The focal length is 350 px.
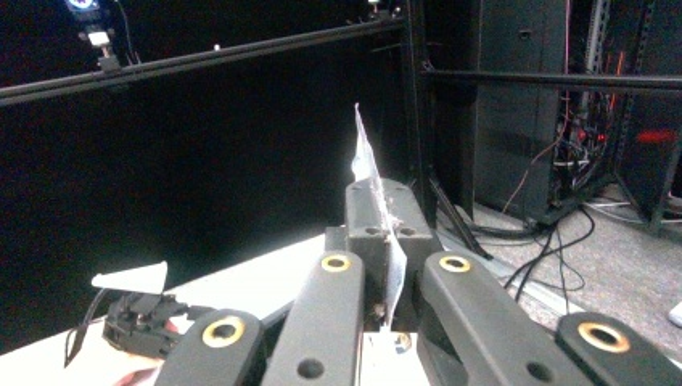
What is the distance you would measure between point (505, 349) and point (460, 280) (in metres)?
0.02

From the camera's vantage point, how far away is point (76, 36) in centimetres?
93.6

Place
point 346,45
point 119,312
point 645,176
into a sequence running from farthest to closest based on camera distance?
point 645,176, point 346,45, point 119,312

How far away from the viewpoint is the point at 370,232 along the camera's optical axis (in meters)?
0.08

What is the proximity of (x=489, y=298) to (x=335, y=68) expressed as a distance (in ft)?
4.37

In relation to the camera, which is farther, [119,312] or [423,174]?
[423,174]

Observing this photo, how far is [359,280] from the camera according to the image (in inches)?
2.68

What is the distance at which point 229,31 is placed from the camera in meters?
1.11

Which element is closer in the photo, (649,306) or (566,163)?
(649,306)

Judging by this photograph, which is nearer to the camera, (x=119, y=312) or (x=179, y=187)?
(x=119, y=312)

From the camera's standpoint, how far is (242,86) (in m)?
1.16

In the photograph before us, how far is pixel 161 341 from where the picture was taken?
1.362 ft

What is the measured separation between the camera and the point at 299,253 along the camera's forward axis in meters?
0.68

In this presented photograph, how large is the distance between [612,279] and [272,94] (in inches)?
56.26

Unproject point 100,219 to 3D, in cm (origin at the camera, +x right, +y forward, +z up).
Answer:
(-74.3, 107.5, -8.4)

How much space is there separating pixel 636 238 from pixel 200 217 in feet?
5.84

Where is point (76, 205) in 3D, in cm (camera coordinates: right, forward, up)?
(-78.6, 103.3, -3.7)

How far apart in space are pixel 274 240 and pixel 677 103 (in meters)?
1.60

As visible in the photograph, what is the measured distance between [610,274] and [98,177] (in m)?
1.82

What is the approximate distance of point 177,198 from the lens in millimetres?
1163

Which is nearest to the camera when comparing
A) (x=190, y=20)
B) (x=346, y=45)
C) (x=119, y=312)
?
(x=119, y=312)

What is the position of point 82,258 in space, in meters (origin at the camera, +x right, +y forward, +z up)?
(-0.806, 1.086, -0.205)

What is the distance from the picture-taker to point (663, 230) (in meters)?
1.51
